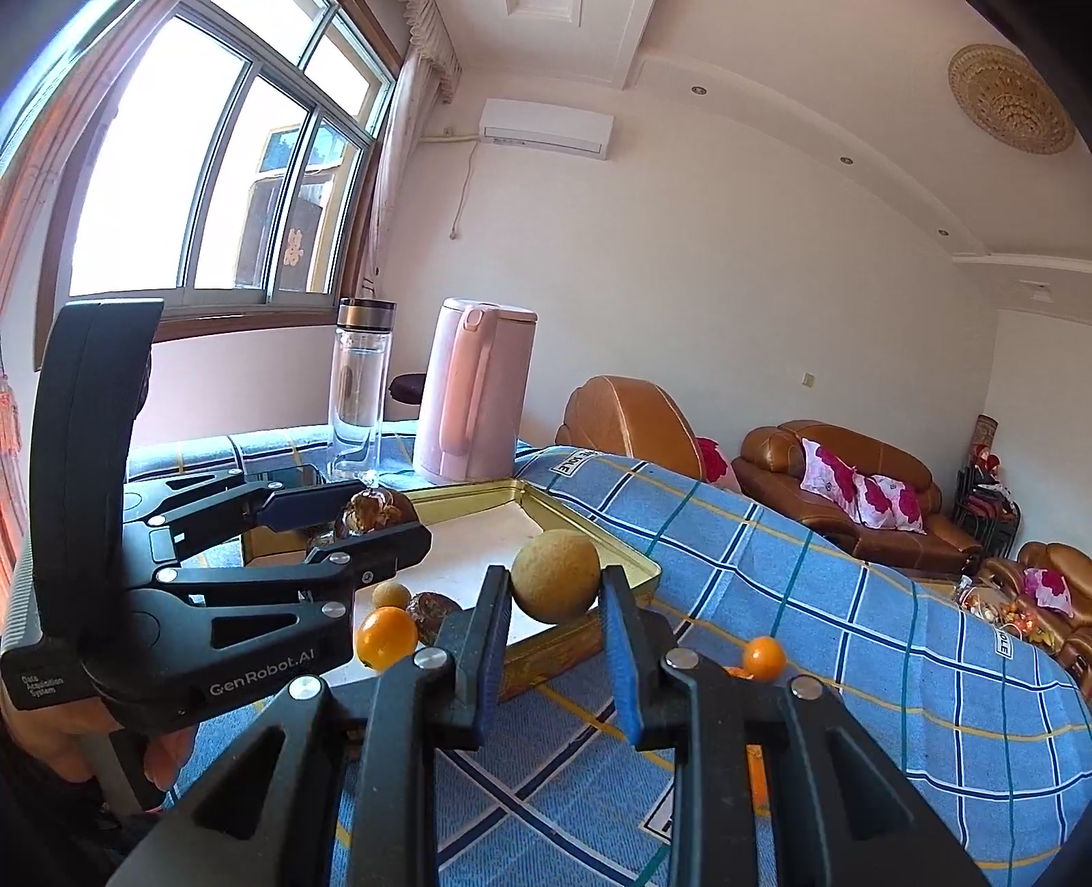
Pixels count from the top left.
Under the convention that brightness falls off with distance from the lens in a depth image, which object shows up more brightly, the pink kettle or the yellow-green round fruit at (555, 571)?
The yellow-green round fruit
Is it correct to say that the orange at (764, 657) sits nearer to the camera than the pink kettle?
Yes
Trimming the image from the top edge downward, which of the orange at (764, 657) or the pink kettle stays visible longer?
The orange
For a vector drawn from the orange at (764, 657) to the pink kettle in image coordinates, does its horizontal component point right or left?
Left
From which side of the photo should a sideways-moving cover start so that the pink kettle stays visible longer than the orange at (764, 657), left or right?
Right
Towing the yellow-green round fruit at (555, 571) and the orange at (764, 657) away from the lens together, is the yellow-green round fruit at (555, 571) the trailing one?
Yes
